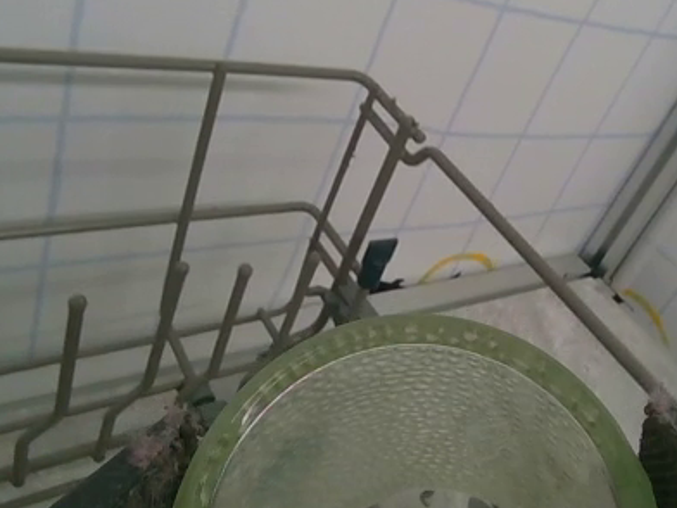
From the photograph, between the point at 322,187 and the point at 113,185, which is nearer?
the point at 113,185

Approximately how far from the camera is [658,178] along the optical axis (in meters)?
0.517

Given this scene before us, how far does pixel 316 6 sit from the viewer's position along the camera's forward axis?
29.1cm

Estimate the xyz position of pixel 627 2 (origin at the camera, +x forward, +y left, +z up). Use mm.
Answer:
(387, -176, 153)

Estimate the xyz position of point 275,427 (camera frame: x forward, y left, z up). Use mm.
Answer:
(92, 8, -23)

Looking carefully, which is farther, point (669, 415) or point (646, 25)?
point (646, 25)

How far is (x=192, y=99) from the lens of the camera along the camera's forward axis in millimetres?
294

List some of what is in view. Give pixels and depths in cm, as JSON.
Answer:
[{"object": "tilted green cup", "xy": [411, 489], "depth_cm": 9.5}]

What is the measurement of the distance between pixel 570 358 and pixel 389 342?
0.376 metres

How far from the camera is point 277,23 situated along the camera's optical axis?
0.288 m

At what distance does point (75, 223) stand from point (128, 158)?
0.119ft

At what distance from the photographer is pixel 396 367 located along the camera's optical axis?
0.095 m

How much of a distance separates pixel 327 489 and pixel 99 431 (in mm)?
218

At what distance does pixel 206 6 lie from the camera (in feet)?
0.879

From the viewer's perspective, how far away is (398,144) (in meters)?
0.249

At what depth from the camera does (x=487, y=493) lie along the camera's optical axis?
0.093 metres

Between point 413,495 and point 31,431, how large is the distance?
22.2 centimetres

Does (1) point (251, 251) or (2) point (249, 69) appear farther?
(1) point (251, 251)
